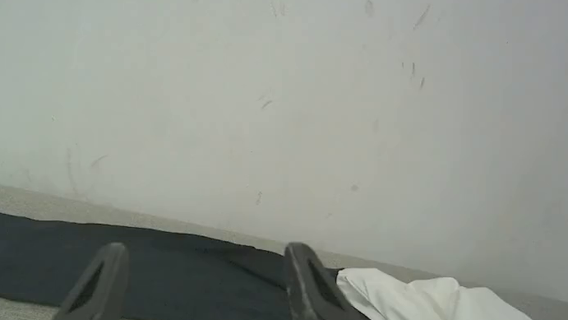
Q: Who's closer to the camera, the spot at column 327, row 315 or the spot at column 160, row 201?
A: It's the spot at column 327, row 315.
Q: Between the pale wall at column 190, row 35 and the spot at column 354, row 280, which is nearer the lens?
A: The spot at column 354, row 280.
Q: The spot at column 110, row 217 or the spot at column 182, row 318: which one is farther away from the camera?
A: The spot at column 110, row 217 is farther.
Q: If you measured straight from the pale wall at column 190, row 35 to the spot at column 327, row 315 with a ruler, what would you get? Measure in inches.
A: Roughly 18.1 in.
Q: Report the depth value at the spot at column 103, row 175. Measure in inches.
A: About 21.0 in from the camera.
